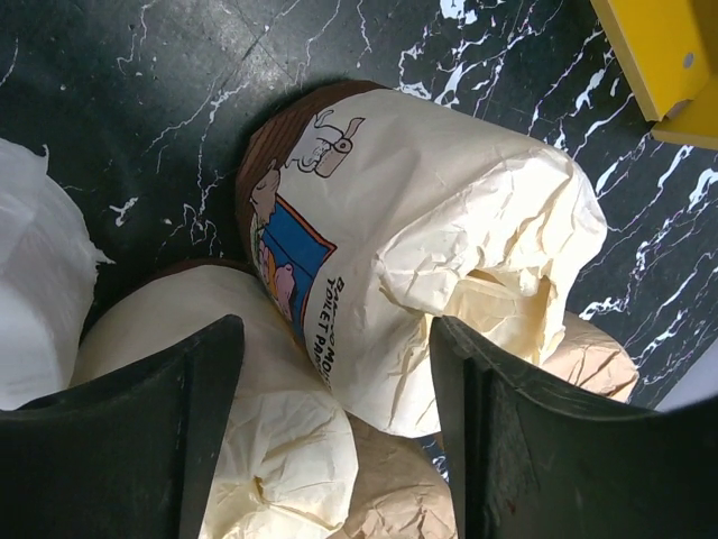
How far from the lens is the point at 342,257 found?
0.138 meters

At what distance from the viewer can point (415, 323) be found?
140mm

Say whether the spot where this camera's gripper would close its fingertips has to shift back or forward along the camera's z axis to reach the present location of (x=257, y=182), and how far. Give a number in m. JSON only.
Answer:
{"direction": "forward", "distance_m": 0.041}

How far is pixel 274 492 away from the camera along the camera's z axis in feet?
0.519

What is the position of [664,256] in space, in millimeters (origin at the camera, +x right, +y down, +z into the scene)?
(283, -16, 405)

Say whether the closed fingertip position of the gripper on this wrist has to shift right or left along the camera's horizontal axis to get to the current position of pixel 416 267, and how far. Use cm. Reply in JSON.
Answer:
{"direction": "right", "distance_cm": 2.5}

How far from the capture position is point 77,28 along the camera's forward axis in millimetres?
171

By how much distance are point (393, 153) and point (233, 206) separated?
11.1cm

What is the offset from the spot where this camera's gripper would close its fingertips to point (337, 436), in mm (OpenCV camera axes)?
(0, 42, 10)

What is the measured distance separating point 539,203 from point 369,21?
0.140m

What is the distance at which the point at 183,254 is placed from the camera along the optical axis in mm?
224

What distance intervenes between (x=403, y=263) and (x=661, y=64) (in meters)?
0.281

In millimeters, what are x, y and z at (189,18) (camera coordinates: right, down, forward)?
(-72, -108, 185)

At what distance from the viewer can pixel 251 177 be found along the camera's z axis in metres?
0.197

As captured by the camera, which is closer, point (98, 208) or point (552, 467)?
point (552, 467)

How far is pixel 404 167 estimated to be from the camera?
5.36 inches

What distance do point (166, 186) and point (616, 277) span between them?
36.9 centimetres

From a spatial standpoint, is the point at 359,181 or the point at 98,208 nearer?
the point at 359,181

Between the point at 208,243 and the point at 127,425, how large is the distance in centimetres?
16.6

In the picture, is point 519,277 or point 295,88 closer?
point 519,277

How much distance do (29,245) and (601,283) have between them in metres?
0.399

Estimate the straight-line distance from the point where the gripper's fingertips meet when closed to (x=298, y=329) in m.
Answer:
0.015

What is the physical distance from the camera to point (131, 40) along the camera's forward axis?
0.590 ft

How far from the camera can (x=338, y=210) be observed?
0.145 metres

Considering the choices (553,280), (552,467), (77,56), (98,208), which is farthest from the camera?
(98,208)

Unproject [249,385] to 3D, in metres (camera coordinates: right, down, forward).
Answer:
(-0.036, 0.036, 0.143)

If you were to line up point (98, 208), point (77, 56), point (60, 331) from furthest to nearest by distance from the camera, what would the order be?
point (98, 208) > point (77, 56) > point (60, 331)
